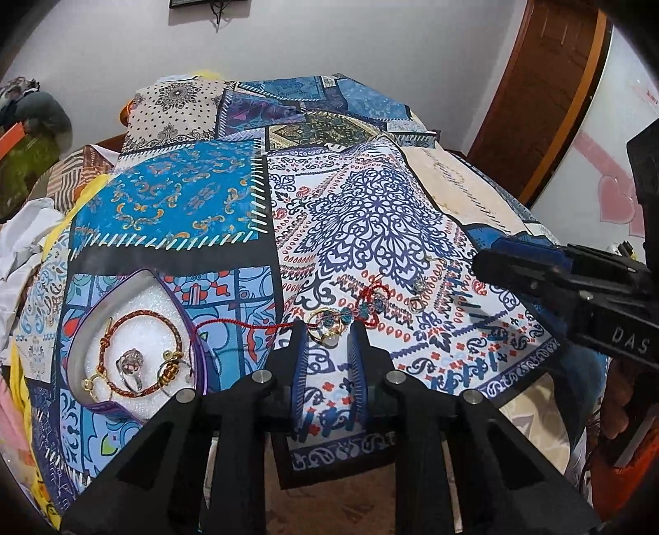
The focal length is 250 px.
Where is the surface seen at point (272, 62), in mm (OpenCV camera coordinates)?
(-309, -1088, 1008)

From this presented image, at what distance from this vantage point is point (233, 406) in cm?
6.5

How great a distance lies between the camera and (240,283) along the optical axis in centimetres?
17.7

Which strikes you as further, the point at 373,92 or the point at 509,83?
the point at 509,83

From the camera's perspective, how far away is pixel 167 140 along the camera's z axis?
0.38 metres

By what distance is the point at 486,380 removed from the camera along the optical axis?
102 millimetres

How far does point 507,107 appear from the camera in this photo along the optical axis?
131.6 cm

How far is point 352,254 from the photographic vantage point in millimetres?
158

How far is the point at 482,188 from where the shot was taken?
31.4 cm

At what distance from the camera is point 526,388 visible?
3.58 inches

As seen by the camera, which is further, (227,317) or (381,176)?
(381,176)

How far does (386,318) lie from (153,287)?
0.470 feet

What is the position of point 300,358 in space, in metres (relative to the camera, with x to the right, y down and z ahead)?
(-0.012, 0.038, 0.097)

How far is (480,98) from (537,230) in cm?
204.2

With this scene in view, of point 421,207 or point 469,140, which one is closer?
point 421,207

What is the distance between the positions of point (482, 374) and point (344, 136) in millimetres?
426

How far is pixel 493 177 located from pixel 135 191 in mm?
2186

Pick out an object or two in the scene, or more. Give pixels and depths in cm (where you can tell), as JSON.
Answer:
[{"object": "ring", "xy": [132, 362]}, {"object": "red thread", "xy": [247, 325]}, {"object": "braided bracelet", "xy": [140, 317]}, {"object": "heart-shaped tray", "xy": [82, 329]}, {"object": "patchwork bedspread", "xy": [371, 214], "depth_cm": 18.0}]
